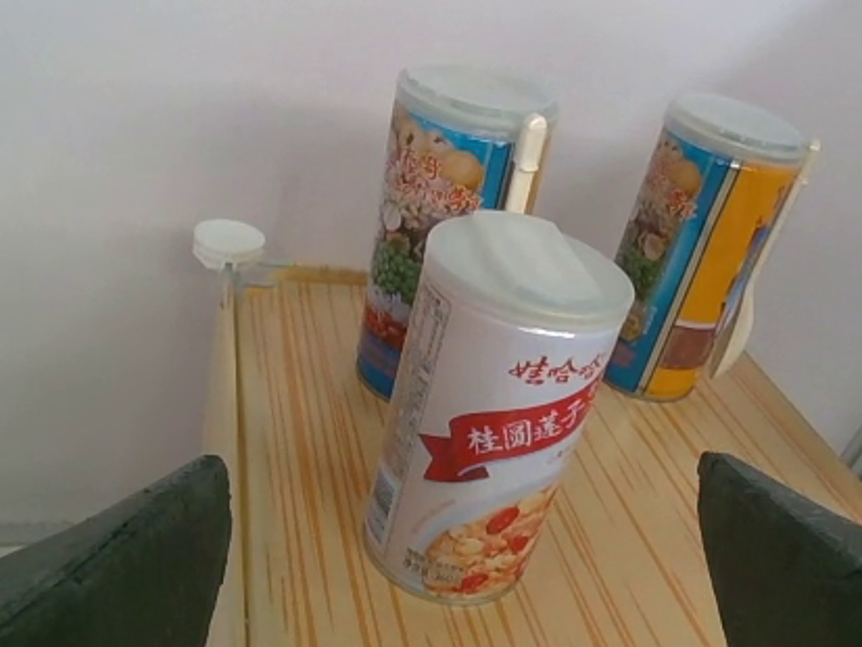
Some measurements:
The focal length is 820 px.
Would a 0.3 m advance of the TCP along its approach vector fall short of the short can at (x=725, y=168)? No.
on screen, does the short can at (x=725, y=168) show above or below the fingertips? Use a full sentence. In the camera image, the short can at (x=725, y=168) is above the fingertips.
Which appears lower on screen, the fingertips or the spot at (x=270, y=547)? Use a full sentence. The spot at (x=270, y=547) is lower in the frame.
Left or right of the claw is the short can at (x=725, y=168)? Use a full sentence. For alignment with the short can at (x=725, y=168), the direction of travel is right.
